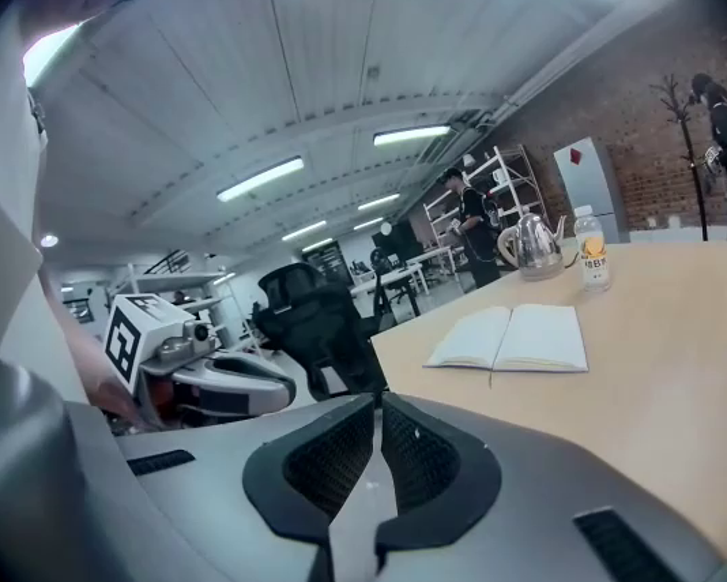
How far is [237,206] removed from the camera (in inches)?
129.00

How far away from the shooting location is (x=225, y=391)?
0.468ft

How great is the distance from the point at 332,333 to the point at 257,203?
3.779 metres

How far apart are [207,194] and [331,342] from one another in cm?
319.4

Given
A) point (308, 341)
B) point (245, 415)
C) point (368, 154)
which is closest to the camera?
point (245, 415)

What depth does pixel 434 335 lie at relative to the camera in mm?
505

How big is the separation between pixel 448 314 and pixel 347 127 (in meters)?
2.774

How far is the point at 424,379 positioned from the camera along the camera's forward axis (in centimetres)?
35.2

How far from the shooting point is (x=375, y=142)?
2486mm

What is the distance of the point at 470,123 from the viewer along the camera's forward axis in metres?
2.722

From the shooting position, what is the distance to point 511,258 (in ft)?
2.117

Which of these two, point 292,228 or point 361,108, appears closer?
point 361,108

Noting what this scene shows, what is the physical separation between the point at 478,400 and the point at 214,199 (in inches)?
153.75

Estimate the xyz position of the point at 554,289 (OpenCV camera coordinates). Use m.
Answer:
(0.517, -0.007, 0.426)

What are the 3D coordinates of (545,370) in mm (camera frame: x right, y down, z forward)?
(259, 113, 220)

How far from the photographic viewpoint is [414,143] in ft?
10.908

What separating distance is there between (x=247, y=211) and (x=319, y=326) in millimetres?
3916

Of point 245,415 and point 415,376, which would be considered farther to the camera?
point 415,376

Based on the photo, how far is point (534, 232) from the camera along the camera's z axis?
20.57 inches

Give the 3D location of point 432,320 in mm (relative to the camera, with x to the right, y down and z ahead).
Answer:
(213, 93, 609)

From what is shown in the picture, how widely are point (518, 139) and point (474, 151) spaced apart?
1136 mm

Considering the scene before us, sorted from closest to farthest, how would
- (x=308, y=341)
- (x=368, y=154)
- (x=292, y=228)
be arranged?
1. (x=308, y=341)
2. (x=368, y=154)
3. (x=292, y=228)

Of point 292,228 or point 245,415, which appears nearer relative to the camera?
point 245,415
